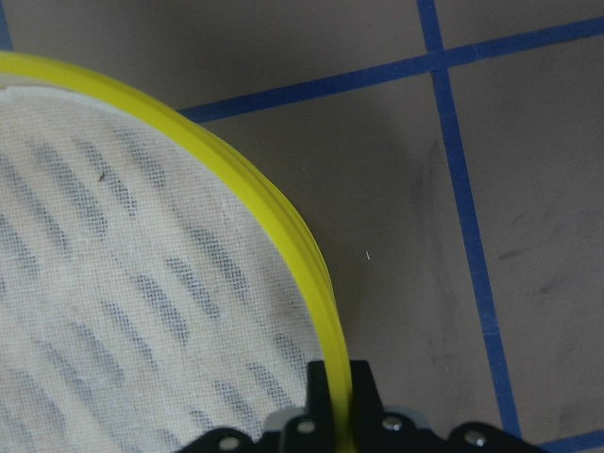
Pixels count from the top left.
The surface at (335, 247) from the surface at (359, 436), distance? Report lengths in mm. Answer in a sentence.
The direct distance between the surface at (335, 247) and the surface at (359, 436) works out to 145 mm.
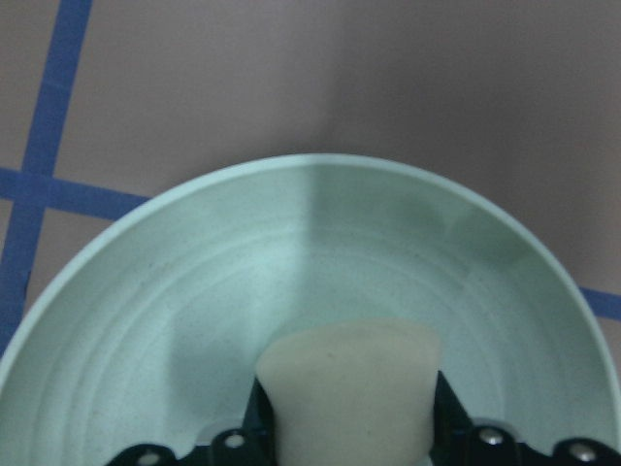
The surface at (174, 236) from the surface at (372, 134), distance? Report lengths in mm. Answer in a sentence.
The direct distance between the surface at (174, 236) and the surface at (372, 134) works out to 76 mm.
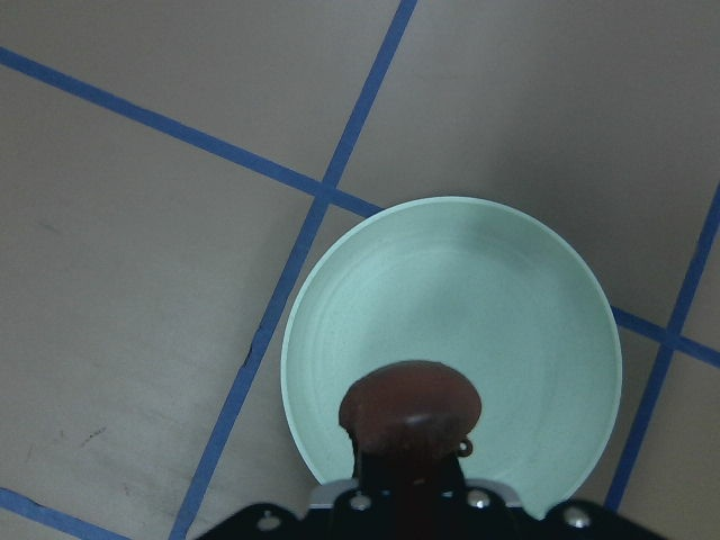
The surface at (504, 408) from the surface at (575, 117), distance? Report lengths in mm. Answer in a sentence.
The direct distance between the surface at (504, 408) and the surface at (575, 117) works out to 193 mm.
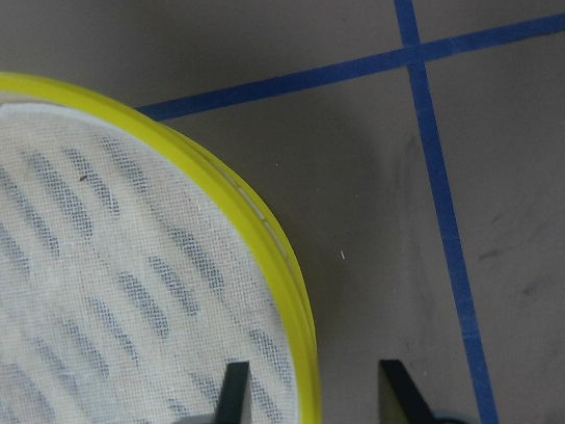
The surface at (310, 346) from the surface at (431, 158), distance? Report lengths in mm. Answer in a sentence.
The direct distance between the surface at (310, 346) and the surface at (431, 158) works out to 152 mm.
